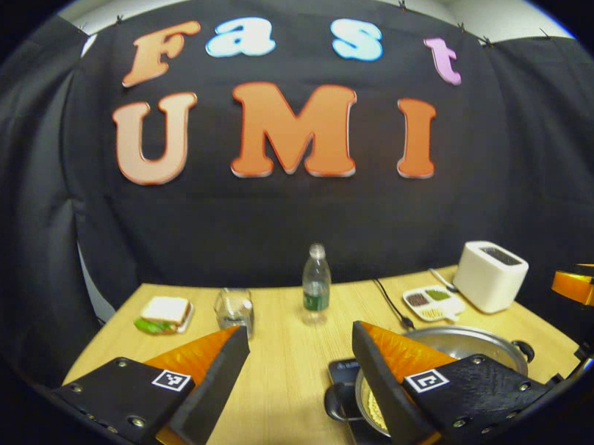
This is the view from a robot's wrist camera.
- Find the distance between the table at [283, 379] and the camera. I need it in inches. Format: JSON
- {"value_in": 13.8}
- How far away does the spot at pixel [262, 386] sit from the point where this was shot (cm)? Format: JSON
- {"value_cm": 33.0}
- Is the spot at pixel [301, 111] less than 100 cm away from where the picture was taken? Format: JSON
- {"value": true}
